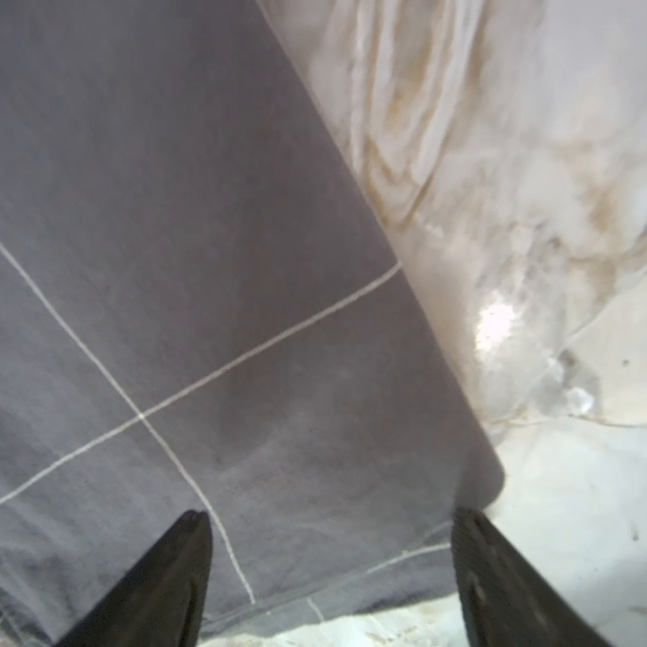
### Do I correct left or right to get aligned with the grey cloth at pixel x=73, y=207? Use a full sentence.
The grey cloth is positioned to the gripper's left.

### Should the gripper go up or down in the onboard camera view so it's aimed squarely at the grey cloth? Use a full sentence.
Seen from the hand camera, aiming at the grey cloth calls for a shift up.

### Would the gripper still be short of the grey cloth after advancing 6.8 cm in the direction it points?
Nope

